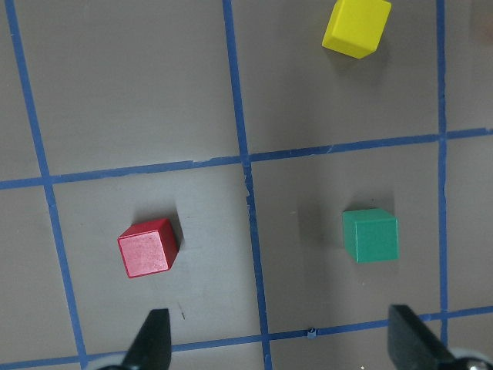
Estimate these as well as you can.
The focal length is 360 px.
The red block at pixel (148, 244) — how wide is it in reality, in cm?
6.2 centimetres
How far into the scene is the red block at pixel (148, 244), counting from the camera, in cm?
39.2 centimetres
